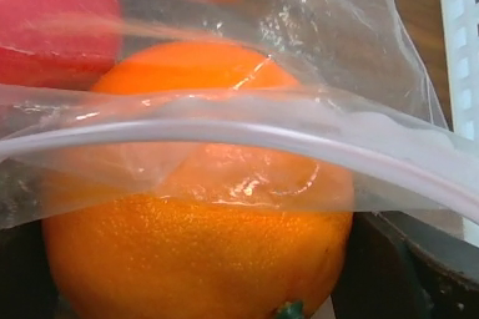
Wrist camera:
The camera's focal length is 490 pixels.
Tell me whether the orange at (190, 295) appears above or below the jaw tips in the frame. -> below
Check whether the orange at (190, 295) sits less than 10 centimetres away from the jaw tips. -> yes
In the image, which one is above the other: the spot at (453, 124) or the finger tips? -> the spot at (453, 124)
